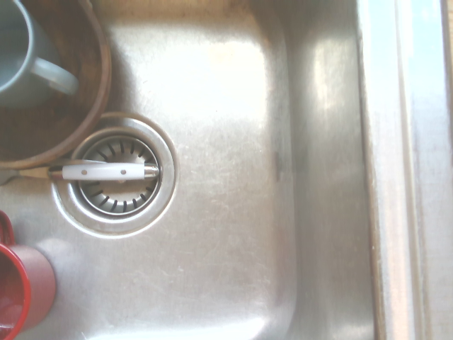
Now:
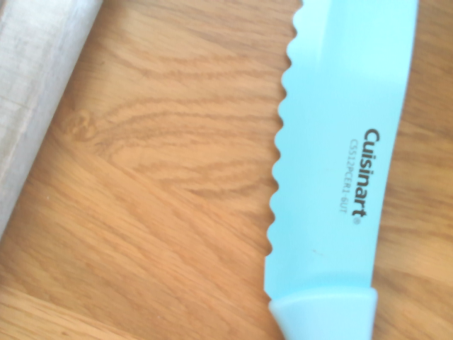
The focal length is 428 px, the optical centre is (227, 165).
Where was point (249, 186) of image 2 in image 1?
out of view
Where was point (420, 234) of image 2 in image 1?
out of view
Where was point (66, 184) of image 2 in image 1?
out of view
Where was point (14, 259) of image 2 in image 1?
out of view
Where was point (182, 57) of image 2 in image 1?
out of view
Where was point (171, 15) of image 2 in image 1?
out of view
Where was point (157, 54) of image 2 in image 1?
out of view
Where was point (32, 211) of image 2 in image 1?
out of view
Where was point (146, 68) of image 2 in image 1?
out of view
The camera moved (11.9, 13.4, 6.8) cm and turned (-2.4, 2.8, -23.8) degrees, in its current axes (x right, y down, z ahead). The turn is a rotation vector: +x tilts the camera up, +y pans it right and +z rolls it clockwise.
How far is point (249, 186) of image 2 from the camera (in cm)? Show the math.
Same point in image 1: out of view, so can't triangulate
Depth ≈ 14.5 cm
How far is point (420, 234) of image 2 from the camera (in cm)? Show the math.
Same point in image 1: out of view, so can't triangulate
Depth ≈ 14.8 cm
